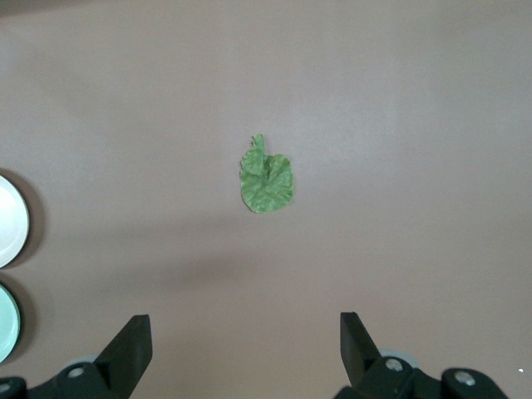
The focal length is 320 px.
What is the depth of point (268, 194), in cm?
62.3
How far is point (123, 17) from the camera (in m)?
0.590
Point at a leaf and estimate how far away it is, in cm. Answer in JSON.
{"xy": [267, 183], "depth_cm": 62.0}
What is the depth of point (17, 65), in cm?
59.6
